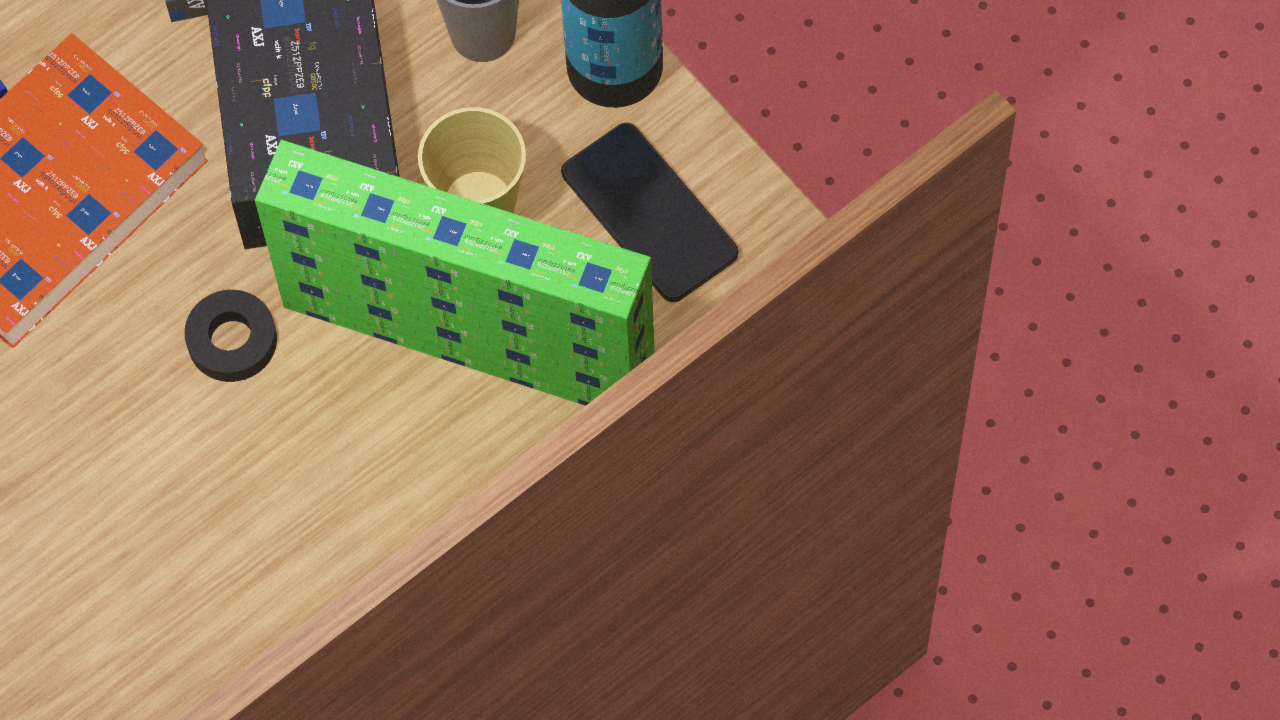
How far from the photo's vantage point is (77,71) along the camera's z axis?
292.1cm

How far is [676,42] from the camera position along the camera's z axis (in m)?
3.767

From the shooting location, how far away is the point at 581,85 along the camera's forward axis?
292.0 cm

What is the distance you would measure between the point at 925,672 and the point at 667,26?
720 mm

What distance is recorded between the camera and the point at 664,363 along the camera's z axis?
2.396 metres

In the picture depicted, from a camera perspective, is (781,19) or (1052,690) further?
(781,19)

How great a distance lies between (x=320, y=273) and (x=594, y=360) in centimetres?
21.6

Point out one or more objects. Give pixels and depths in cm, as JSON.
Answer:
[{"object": "box", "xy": [454, 276], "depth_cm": 269.2}, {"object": "phone", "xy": [650, 211], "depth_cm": 289.0}]

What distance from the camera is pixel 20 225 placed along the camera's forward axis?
287.1cm

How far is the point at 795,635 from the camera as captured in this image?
10.245 feet

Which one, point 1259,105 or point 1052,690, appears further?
point 1259,105

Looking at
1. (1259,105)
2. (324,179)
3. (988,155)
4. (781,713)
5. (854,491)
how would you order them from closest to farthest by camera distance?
(988,155), (324,179), (854,491), (781,713), (1259,105)

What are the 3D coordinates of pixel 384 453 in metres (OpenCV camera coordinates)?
(-0.192, 0.070, 2.827)

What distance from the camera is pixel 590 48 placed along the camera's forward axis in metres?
2.848

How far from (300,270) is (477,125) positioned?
0.600ft

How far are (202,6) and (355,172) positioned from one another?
326mm

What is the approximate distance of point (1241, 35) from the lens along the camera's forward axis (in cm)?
375.8

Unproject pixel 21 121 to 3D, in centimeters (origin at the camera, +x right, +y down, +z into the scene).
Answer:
(-47.8, -18.4, 290.5)
